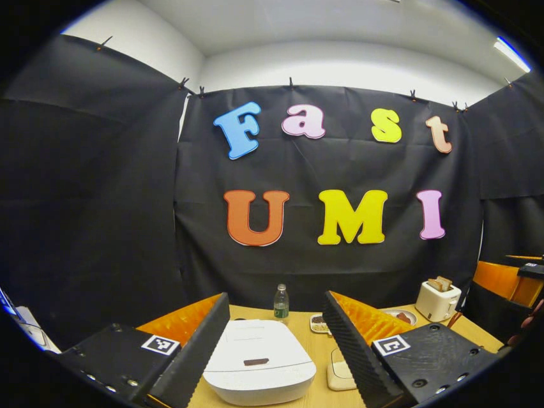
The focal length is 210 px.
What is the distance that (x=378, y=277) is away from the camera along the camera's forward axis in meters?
0.826

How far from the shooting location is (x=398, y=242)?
2.698ft

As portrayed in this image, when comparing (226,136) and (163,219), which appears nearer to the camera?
(163,219)

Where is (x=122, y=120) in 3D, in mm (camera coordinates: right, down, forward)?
(-661, -415, 635)

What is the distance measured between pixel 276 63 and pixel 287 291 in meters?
1.550

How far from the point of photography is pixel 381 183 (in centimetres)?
85.1

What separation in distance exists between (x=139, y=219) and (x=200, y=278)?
44.3 centimetres

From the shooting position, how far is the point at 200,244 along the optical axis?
3.021 ft

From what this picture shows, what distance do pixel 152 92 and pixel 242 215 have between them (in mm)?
867

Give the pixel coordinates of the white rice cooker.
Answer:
[258, 363]

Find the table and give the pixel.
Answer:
[317,402]

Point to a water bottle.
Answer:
[281,302]

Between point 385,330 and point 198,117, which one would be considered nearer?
point 385,330

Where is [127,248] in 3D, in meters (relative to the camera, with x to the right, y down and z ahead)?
(-0.604, 0.205, 0.669)

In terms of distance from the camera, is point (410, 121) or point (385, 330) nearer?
point (385, 330)

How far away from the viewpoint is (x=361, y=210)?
0.866 meters

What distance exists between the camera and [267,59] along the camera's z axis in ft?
3.536

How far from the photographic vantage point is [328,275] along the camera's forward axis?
2.821 ft

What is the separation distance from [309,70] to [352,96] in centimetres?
39.2

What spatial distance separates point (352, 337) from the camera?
7.8 centimetres
